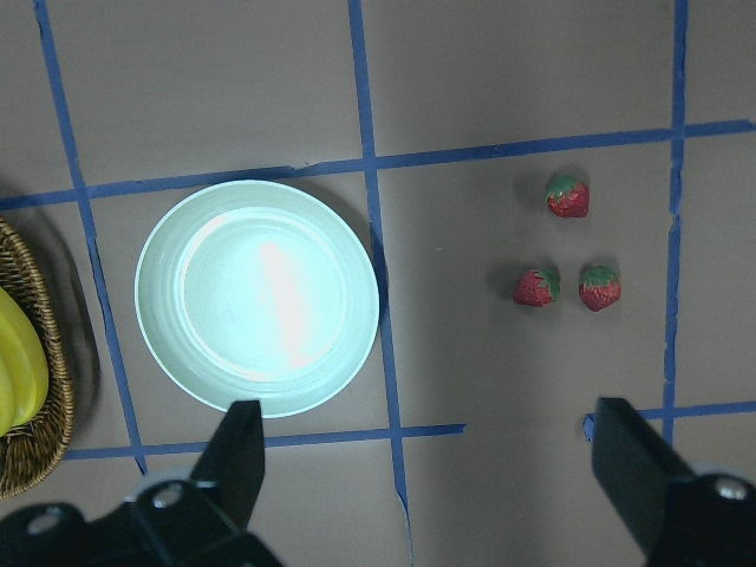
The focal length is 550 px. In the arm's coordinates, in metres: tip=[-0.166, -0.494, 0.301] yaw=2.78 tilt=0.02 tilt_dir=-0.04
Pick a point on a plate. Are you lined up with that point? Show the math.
Plate: pixel (255, 289)
Where the gripper would land: (415, 252)
Gap right in the picture ~ -0.132 m
Gap up in the picture ~ -0.029 m
Picture right, in the arm's axes = (cos(yaw), sin(yaw)) = (cos(2.78), sin(2.78)) = (-0.935, 0.354)
Picture up, in the arm's axes = (-sin(yaw), cos(yaw)) = (-0.354, -0.935)
Move = gap right * picture right + gap up * picture up = -0.132 * (-0.935, 0.354) + (-0.029) * (-0.354, -0.935) = (0.134, -0.020) m
Target = tip + move = (-0.166, -0.494) + (0.134, -0.020) = (-0.032, -0.514) m
Distance to move = sqrt(0.134**2 + (-0.020)**2) = 0.135 m
Lined up (within 0.02 m)? 0.135 >= 0.02, so no
